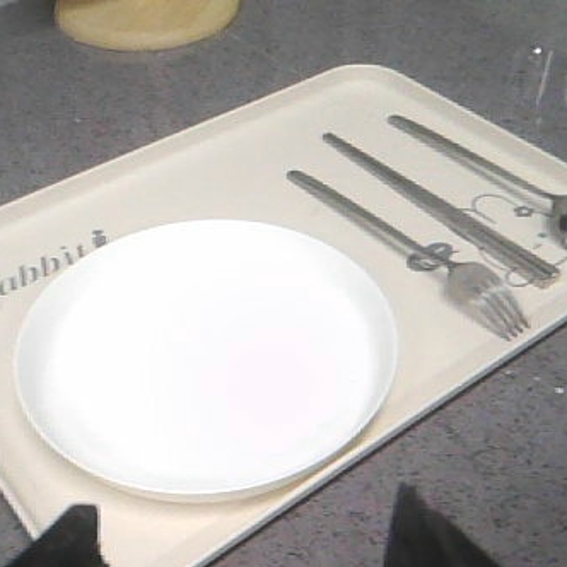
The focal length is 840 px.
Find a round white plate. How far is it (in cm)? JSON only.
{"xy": [207, 357], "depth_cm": 41.4}
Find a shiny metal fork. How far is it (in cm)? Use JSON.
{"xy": [477, 289], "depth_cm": 44.4}
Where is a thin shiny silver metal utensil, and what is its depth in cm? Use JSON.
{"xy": [518, 257], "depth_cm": 45.9}
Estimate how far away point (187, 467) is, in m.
0.369
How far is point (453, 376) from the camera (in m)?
0.406
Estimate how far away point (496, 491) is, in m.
0.363
